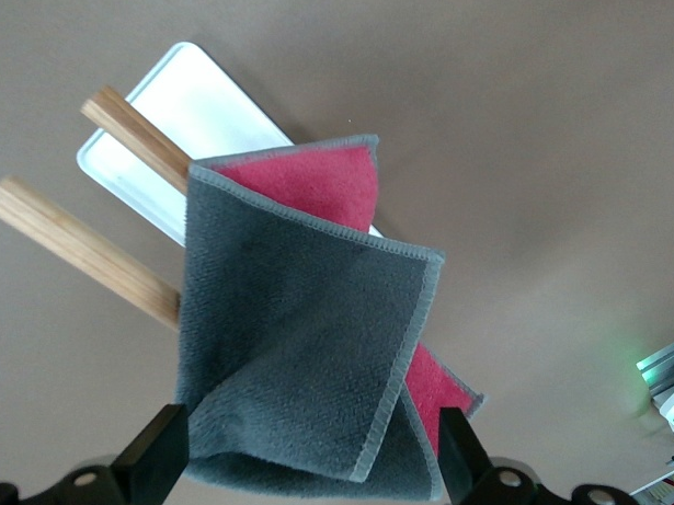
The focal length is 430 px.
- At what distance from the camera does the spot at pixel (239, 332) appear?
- 7.3in
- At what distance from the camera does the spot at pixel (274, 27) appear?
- 9.9in
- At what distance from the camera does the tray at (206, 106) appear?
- 10.4in
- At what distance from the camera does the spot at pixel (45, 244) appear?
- 6.1in
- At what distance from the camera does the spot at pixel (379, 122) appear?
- 11.3in
